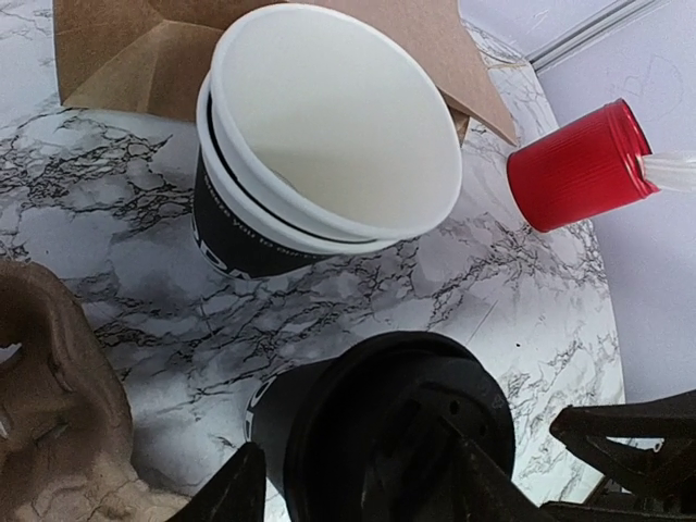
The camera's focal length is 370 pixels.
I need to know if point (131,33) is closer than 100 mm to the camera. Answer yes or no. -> no
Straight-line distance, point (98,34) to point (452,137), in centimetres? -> Approximately 17.9 cm.
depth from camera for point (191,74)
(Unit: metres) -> I'd say 0.176 m.
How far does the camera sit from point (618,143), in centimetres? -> I'd say 27.0 cm.
